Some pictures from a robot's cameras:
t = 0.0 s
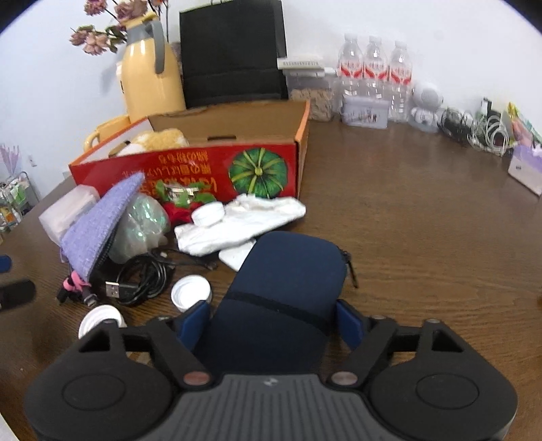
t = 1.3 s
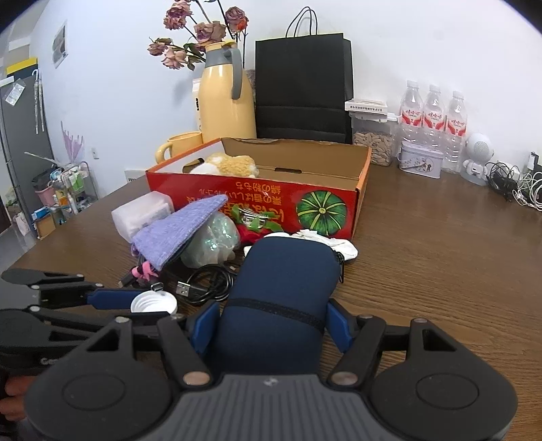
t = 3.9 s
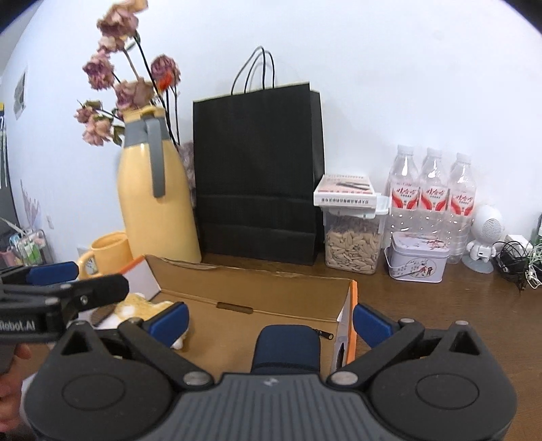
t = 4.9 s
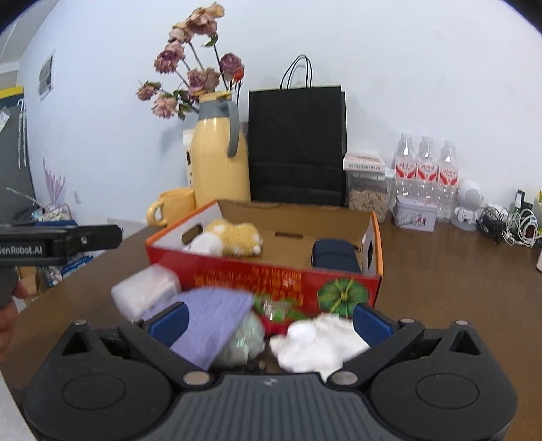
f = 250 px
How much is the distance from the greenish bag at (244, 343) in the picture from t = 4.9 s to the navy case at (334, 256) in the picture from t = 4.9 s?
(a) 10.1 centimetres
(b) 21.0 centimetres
b

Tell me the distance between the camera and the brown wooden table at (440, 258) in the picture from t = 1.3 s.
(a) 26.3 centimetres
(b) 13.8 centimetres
a

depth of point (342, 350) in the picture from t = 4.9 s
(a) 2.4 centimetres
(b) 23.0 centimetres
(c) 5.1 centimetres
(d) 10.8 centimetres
b

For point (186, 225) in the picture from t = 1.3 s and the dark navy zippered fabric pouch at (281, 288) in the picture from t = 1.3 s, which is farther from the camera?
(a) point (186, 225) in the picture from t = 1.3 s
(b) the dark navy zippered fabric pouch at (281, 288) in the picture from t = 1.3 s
a

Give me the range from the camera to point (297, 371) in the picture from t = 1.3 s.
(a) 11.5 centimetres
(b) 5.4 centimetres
a

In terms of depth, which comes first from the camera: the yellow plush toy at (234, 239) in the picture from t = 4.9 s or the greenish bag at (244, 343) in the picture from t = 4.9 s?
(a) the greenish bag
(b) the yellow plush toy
a

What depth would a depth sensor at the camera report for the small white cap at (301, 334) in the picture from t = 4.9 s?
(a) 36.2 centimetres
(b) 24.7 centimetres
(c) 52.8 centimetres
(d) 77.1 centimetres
b

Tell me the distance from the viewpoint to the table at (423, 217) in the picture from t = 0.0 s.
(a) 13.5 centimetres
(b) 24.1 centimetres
b

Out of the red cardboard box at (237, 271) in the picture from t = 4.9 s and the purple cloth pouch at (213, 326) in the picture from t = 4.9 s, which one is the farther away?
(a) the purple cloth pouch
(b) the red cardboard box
b

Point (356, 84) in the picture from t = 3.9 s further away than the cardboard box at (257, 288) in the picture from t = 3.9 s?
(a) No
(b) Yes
b

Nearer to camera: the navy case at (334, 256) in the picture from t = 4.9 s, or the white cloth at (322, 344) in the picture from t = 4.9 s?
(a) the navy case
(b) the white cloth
b

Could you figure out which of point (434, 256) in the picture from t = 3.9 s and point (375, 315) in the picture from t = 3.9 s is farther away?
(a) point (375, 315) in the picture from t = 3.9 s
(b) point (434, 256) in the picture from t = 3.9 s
b

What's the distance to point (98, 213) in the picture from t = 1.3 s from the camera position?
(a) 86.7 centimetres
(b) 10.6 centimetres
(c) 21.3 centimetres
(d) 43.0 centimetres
d

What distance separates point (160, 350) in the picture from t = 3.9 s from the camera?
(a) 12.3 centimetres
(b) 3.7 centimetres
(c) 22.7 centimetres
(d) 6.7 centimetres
d

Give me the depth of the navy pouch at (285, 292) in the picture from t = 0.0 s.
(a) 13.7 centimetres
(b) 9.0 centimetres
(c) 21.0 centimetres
a

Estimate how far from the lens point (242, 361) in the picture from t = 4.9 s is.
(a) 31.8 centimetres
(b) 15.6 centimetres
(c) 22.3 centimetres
c

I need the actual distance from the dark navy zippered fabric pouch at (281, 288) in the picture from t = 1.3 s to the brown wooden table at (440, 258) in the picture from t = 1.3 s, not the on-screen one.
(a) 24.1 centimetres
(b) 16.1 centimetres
a

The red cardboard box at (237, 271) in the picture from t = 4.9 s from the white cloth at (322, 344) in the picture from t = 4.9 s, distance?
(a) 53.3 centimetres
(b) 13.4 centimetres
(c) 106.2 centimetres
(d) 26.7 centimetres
b

